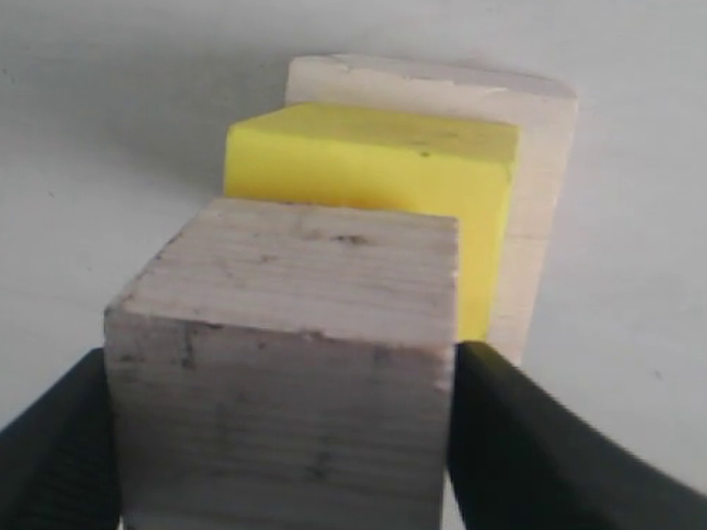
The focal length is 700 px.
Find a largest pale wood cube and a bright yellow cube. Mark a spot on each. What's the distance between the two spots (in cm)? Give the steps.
Largest pale wood cube: at (279, 344), depth ≈ 9.0 cm
Bright yellow cube: at (330, 155), depth ≈ 14.7 cm
Offset across the image ≈ 3.0 cm
Depth offset = 14.7 - 9.0 = 5.7 cm
Distance = √(offset across the image² + depth offset²) = √(3.0² + 5.7²) = 6.4 cm
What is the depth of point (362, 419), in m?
0.092
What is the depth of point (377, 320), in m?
0.092
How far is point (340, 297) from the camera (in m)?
0.099
